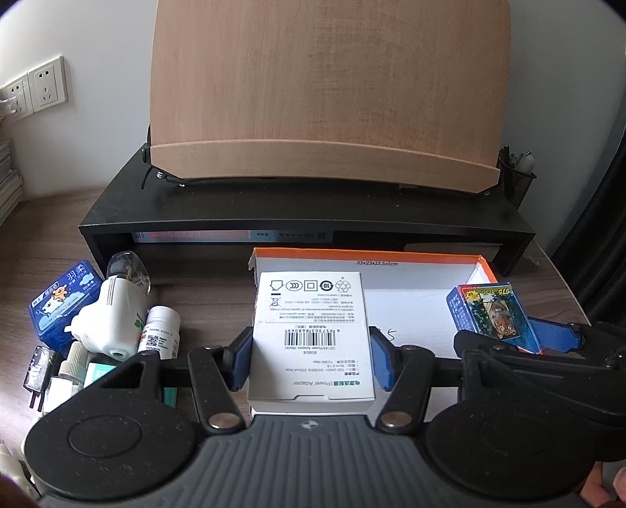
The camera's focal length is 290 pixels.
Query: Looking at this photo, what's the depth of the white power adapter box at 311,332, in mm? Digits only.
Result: 137
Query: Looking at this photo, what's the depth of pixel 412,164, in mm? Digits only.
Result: 270
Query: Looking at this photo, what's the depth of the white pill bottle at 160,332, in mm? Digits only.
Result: 199
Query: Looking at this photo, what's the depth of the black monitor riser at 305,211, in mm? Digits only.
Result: 246
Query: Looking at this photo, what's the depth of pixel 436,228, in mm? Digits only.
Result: 258
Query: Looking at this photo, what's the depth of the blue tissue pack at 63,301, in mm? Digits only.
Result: 199
